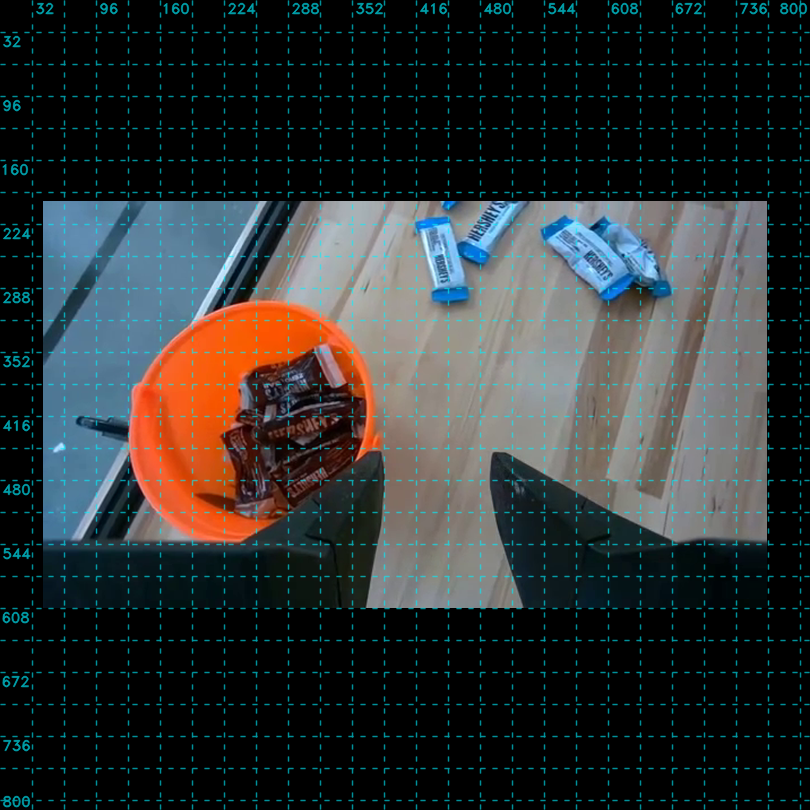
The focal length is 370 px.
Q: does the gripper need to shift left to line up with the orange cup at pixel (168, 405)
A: Yes
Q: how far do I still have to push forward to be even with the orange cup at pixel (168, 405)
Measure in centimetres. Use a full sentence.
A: The remaining forward travel before the fingers are even with the orange cup at pixel (168, 405) is 12.9 cm.
